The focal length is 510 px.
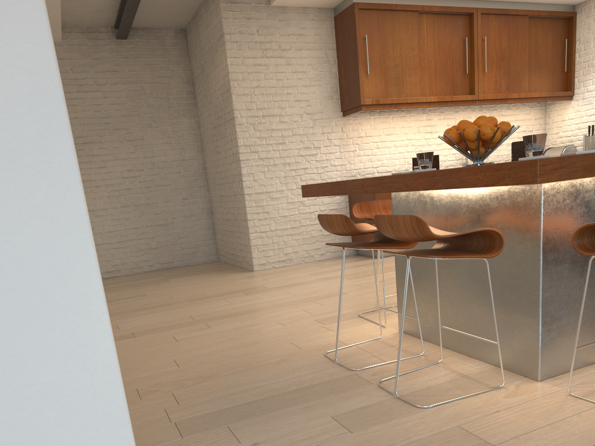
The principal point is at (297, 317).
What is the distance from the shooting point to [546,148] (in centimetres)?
738

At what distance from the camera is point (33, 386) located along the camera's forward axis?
121cm

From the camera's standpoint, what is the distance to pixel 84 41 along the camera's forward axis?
6.13 meters

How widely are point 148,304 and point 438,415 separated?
342 centimetres

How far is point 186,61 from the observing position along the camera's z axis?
6636mm

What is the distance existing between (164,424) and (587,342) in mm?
1882

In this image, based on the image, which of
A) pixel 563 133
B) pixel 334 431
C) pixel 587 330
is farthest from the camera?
pixel 563 133

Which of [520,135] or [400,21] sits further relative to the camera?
[520,135]

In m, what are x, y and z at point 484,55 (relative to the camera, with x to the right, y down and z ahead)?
(2.27, -3.19, 6.16)

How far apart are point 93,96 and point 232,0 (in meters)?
2.18

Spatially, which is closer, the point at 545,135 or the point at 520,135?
the point at 545,135

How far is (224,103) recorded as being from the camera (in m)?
5.71

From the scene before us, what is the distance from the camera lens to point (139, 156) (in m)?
6.62

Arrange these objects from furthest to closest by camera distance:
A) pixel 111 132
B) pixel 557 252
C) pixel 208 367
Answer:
pixel 111 132
pixel 208 367
pixel 557 252

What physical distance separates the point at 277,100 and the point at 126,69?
2.17 m

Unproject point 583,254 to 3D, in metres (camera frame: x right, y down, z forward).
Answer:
(1.04, -0.23, 1.84)

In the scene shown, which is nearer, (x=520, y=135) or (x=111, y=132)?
(x=111, y=132)

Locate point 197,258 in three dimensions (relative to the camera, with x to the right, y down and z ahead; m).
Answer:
(-1.41, -0.83, 7.18)

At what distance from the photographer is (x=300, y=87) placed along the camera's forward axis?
5.74 m

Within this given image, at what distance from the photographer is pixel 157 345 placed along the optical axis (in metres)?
3.33

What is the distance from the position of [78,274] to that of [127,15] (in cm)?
554

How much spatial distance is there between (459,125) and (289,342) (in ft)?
4.97

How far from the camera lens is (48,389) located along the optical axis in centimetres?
122
